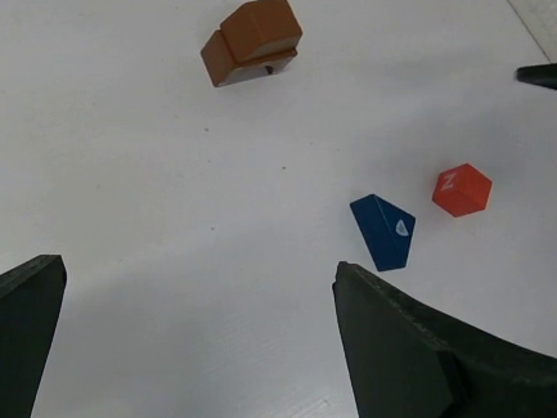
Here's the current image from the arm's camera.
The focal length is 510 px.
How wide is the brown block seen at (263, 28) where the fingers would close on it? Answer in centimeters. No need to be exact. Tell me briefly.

The width across the brown block seen at (263, 28) works out to 5cm.

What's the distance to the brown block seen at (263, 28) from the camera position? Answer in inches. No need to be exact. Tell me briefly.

The z-distance from the camera to the brown block seen at (263, 28) is 13in.

